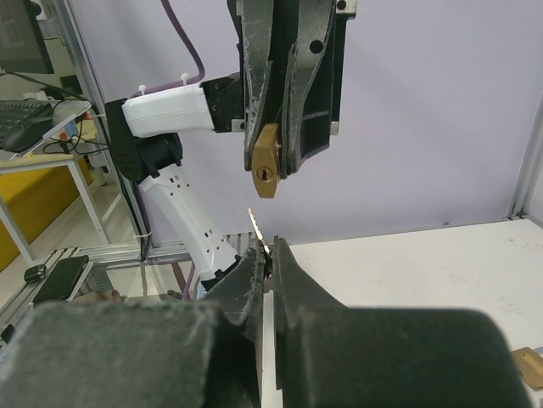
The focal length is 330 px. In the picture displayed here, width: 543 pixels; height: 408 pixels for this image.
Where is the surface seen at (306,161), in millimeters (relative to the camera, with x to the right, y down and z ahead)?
(83, -109, 815)

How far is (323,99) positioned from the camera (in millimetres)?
213

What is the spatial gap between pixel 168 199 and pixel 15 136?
335mm

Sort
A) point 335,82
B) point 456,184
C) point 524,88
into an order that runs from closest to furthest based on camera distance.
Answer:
point 335,82, point 524,88, point 456,184

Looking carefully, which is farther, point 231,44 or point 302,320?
point 231,44

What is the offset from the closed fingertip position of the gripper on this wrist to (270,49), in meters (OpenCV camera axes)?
(0.000, -0.112, 0.048)

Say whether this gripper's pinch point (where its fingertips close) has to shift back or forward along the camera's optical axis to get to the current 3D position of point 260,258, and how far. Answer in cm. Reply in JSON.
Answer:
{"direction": "back", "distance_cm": 3.4}

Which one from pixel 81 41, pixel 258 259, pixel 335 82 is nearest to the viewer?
pixel 258 259

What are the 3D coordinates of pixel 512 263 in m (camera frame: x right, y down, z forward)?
(0.516, 0.124, 0.705)

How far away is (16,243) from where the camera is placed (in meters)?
2.062

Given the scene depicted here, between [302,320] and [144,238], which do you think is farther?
[144,238]

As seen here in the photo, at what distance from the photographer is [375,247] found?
2.609ft

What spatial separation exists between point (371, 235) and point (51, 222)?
107.28 inches

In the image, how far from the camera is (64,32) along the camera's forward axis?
0.629 metres

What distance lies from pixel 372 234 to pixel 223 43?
2.023ft

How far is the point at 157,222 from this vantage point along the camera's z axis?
0.872 metres

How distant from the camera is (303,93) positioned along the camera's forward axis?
0.180 metres

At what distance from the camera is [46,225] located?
2.614 meters

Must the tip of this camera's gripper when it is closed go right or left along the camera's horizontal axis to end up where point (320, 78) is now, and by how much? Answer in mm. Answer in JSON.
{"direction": "right", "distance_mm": 31}

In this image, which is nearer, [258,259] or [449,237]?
[258,259]

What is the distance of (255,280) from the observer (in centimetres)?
9.6

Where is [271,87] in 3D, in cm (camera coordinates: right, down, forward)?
(-0.1, -7.1, 19.7)

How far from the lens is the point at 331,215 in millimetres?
897

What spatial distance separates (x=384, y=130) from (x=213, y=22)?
447 millimetres

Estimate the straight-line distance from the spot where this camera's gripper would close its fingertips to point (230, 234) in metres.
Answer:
0.772

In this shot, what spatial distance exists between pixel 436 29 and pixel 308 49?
0.647 meters

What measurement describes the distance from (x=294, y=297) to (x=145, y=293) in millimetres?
910
